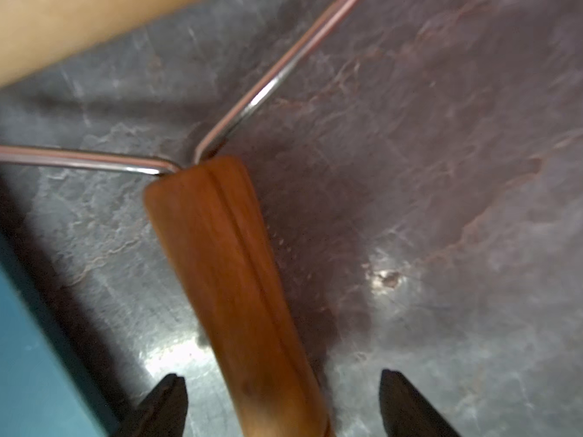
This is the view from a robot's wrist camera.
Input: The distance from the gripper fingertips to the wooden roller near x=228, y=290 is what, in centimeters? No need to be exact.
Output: It's 4 centimeters.
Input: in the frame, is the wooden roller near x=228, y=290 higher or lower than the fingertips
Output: In the frame, the wooden roller near x=228, y=290 appears higher than the fingertips.
